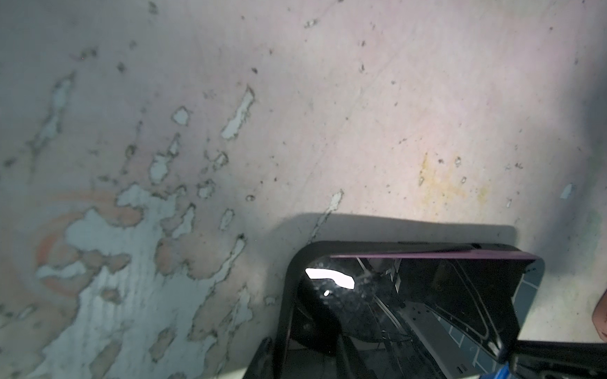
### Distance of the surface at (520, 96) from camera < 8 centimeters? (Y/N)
N

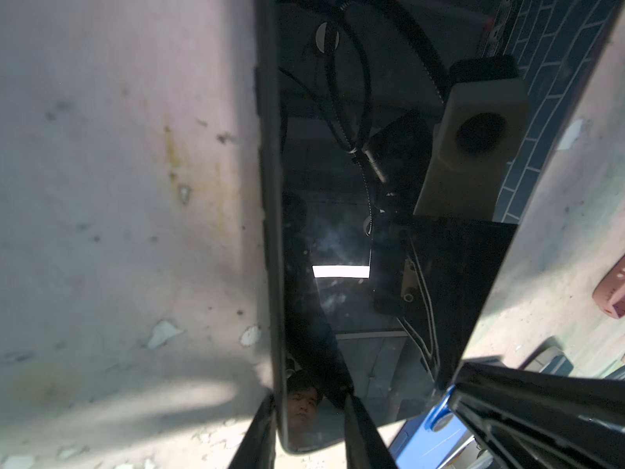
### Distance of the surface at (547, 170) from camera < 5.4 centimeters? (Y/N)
N

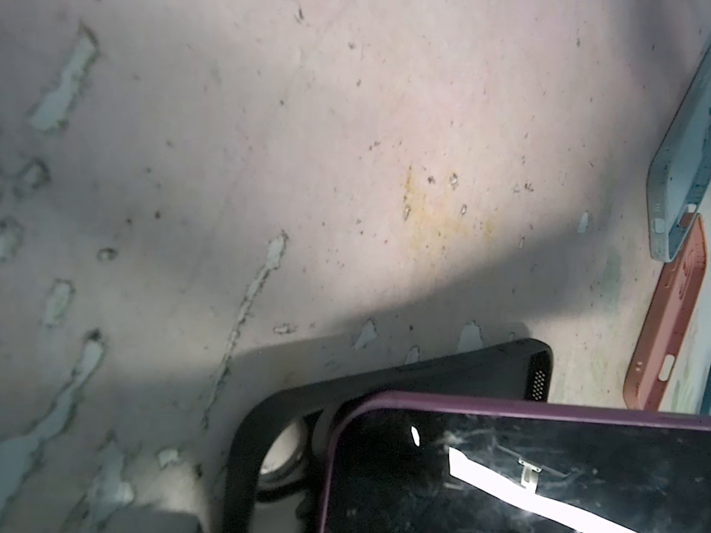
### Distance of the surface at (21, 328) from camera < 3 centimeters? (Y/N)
N

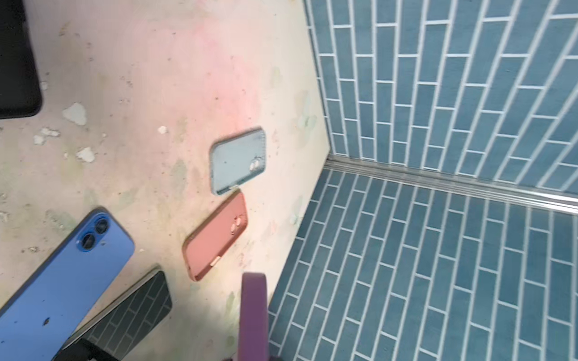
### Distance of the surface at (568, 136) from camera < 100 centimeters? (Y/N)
Y

